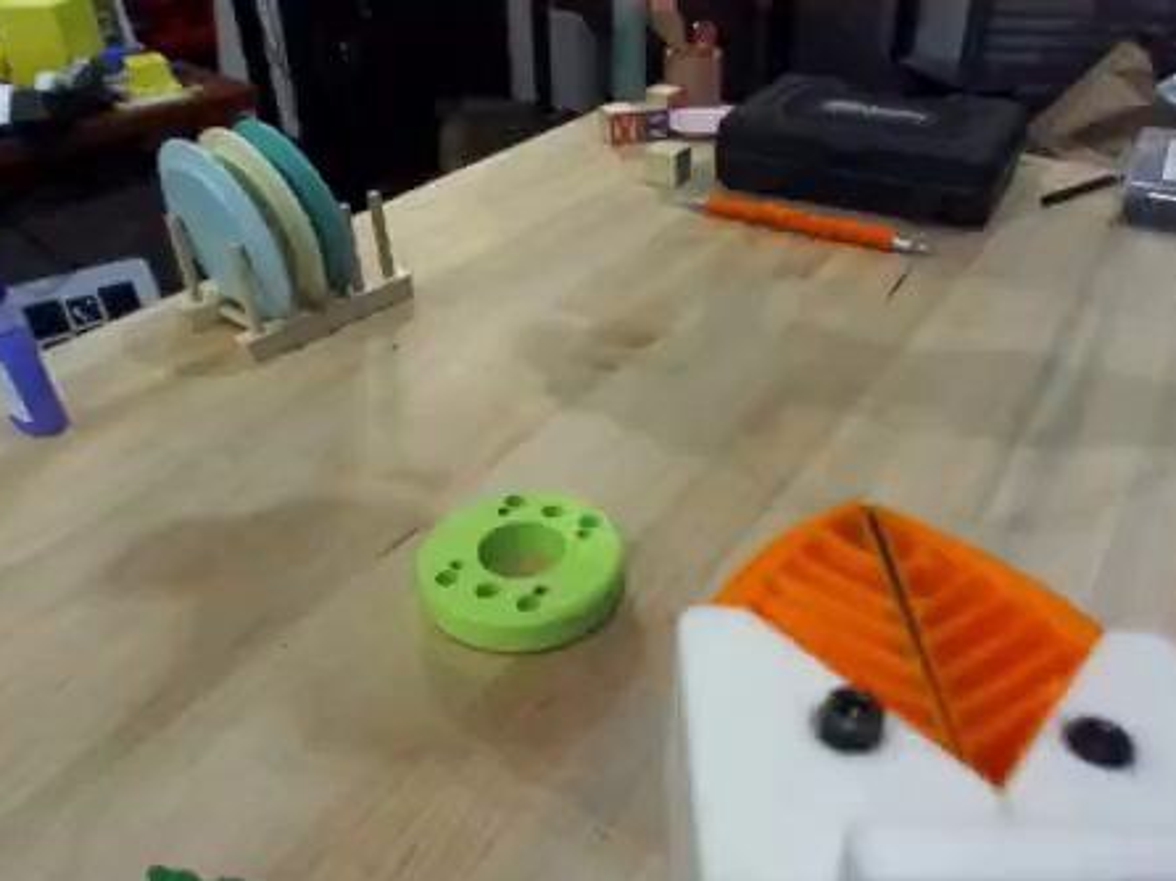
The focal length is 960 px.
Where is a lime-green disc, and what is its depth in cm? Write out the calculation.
Pixel: (520, 555)
Edges: (417, 572), (620, 572)
Size in the image = 620 - 417 = 203 px
True size ≈ 8.6 cm
Depth = focal length · true size / size in the image = 960 · 8.6 / 203 = 40.7 cm
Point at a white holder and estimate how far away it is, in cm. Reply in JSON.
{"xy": [267, 338], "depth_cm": 58.8}
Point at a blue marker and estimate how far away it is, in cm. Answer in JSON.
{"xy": [3, 333], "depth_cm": 49.2}
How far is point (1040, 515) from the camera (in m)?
0.467
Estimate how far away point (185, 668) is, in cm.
38.8
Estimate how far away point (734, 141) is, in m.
0.802
